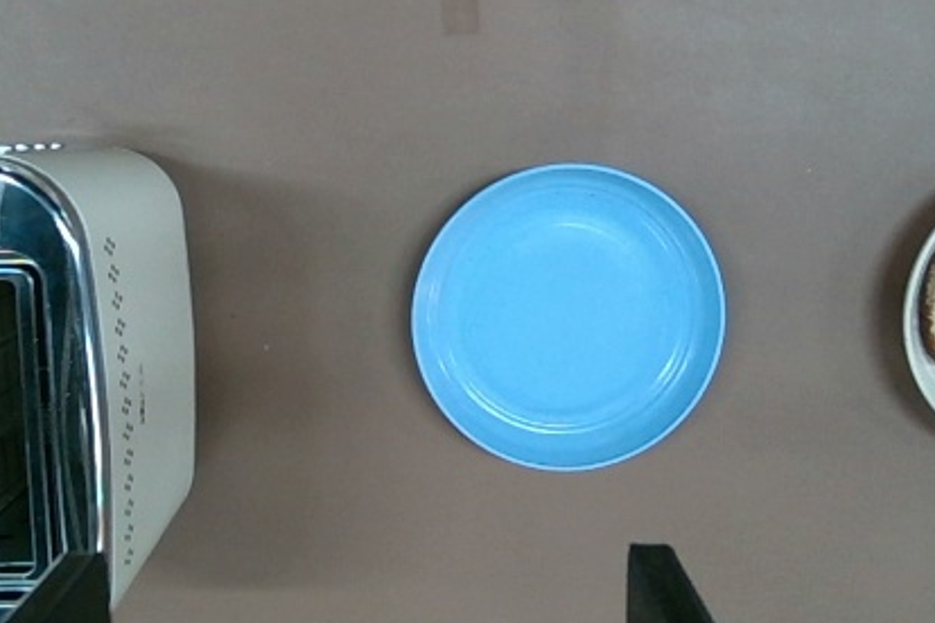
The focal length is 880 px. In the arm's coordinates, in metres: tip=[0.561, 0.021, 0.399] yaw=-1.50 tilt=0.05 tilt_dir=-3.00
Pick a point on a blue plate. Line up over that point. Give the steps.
Blue plate: pixel (570, 285)
Going straight down, the gripper lands at: (411, 247)
Offset right in the picture ≈ 0.101 m
Offset up in the picture ≈ -0.025 m
Picture right, in the arm's axes = (cos(yaw), sin(yaw)) = (cos(-1.50), sin(-1.50)) = (0.071, -0.997)
Picture up, in the arm's axes = (-sin(yaw), cos(yaw)) = (0.997, 0.071)
Move = offset right · picture right + offset up · picture up = 0.101 · (0.071, -0.997) + (-0.025) · (0.997, 0.071) = (-0.018, -0.102) m
New position = tip + move = (0.561, 0.021) + (-0.018, -0.102) = (0.543, -0.081) m
Length of the move = √((-0.018)² + (-0.102)²) = 0.104 m
Lined up to begin with (within 0.02 m)? 0.104 ≥ 0.02, so no
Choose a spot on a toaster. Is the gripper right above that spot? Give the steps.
Toaster: pixel (28, 260)
Going straight down, the gripper lands at: (411, 247)
Offset right in the picture ≈ -0.164 m
Offset up in the picture ≈ 0.026 m
Picture right, in the arm's axes = (cos(yaw), sin(yaw)) = (cos(-1.50), sin(-1.50)) = (0.071, -0.997)
Picture up, in the arm's axes = (-sin(yaw), cos(yaw)) = (0.997, 0.071)
Move = offset right · picture right + offset up · picture up = -0.164 · (0.071, -0.997) + 0.026 · (0.997, 0.071) = (0.014, 0.165) m
New position = tip + move = (0.561, 0.021) + (0.014, 0.165) = (0.575, 0.186) m
Length of the move = √(0.014² + 0.165²) = 0.166 m
Lined up (within 0.02 m)? 0.166 ≥ 0.02, so no
